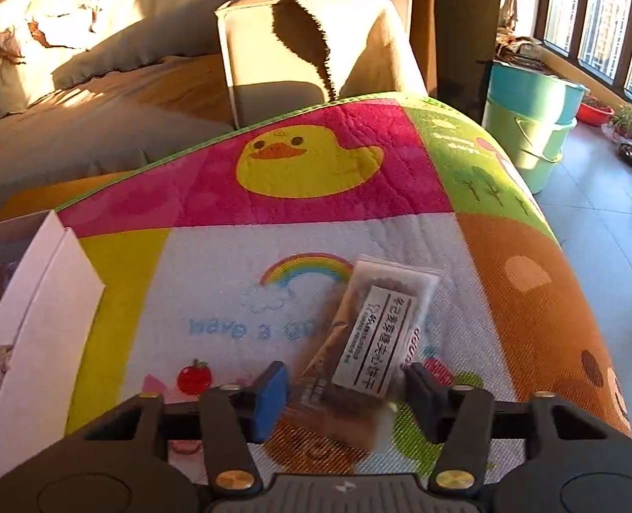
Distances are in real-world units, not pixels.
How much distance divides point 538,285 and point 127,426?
0.692 feet

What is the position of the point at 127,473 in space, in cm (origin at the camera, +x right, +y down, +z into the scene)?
(-3.5, 3.8, 5.2)

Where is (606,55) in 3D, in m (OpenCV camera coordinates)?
(2.042, -1.535, 1.784)

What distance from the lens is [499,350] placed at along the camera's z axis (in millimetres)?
159

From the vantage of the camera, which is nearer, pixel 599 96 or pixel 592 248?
pixel 592 248

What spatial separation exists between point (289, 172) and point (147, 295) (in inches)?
5.65

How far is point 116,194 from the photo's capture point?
29.4 cm

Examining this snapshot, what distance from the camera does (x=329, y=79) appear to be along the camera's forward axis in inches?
19.80

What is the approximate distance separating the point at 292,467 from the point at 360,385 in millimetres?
47

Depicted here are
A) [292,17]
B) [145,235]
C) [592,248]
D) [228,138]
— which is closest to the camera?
[145,235]

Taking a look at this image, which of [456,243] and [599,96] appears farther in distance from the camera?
[599,96]

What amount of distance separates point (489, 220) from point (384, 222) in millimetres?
72

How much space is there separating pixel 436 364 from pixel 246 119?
0.50 meters

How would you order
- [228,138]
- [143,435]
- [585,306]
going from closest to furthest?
[143,435] < [585,306] < [228,138]

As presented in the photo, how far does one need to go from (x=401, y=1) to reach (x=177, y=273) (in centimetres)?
79.4

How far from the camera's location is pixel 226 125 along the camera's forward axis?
1.890 feet

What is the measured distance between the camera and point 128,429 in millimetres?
75

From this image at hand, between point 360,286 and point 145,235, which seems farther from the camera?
point 145,235

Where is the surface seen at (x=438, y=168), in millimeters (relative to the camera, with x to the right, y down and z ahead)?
(94, -70, 274)

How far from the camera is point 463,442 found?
6.4 centimetres

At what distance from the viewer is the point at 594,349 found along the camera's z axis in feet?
0.53

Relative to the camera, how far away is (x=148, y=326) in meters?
0.19

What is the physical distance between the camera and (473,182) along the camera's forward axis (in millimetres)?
263
